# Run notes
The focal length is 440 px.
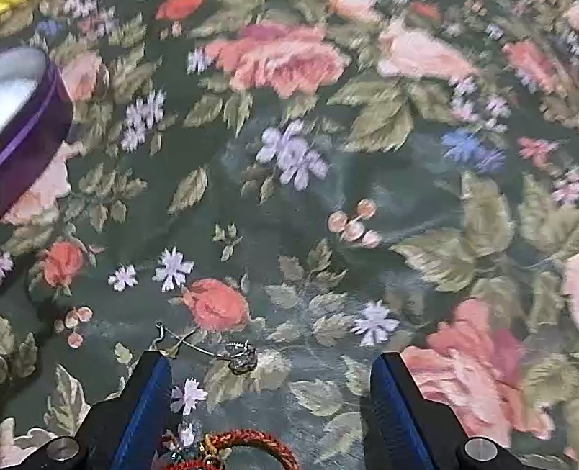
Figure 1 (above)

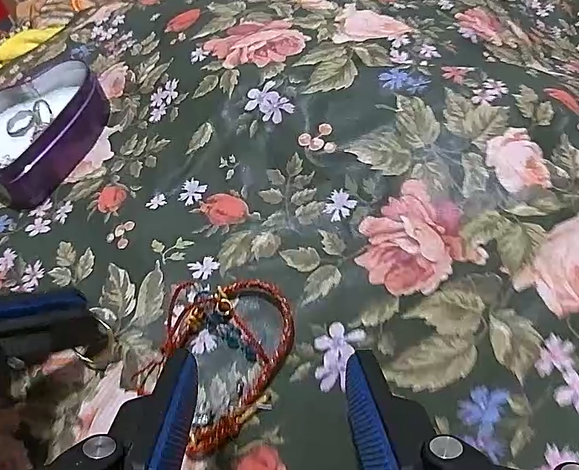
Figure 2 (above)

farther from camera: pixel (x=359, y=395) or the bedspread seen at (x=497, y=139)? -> the bedspread seen at (x=497, y=139)
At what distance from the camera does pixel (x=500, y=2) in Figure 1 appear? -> 13.2in
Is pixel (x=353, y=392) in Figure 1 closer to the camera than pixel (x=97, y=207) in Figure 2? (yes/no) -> yes
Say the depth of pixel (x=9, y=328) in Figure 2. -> 5.3in
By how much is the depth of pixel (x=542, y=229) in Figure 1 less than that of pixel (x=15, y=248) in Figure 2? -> 2.4in
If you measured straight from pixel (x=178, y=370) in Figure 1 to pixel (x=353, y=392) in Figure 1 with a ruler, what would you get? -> 2.3in
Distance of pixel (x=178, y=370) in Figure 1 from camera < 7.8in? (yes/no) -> yes
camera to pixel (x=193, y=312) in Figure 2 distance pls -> 6.9in
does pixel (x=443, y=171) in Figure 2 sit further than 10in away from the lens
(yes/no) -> no
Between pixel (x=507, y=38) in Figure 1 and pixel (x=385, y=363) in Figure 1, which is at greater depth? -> pixel (x=507, y=38) in Figure 1
